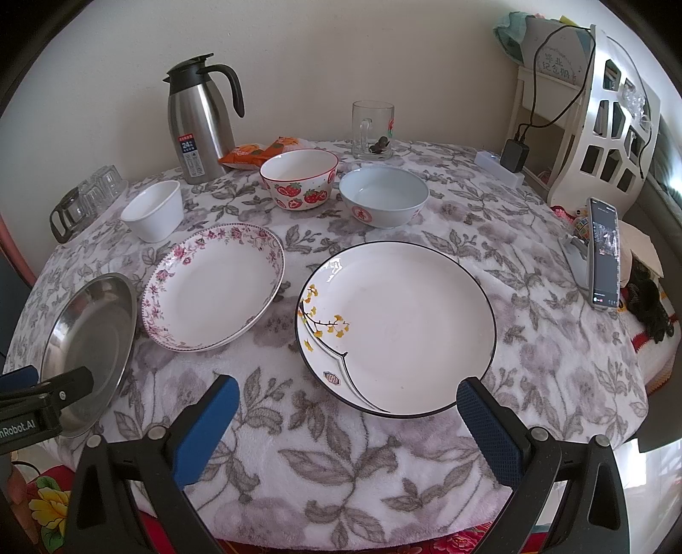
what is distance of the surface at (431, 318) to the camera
Around 252mm

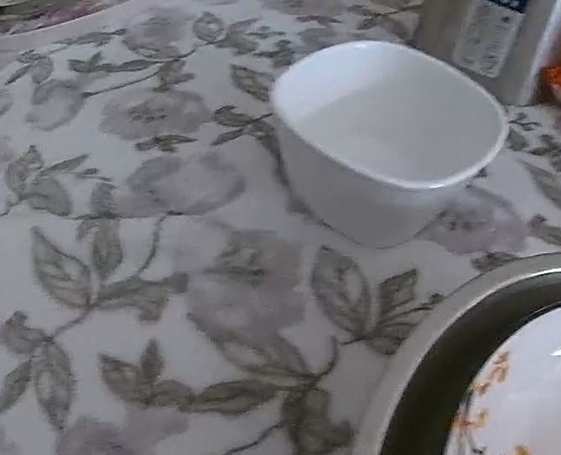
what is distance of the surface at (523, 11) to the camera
Around 304mm

